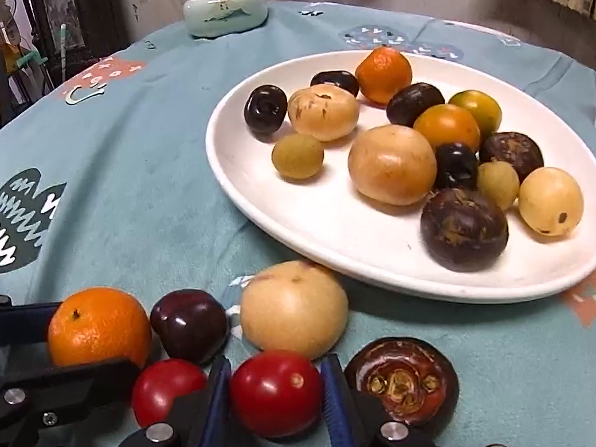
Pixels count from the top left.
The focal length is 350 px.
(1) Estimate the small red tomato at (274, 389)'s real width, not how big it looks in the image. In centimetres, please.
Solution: 2.9
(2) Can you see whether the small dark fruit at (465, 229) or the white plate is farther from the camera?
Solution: white plate
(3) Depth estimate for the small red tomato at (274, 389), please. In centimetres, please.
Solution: 10.3
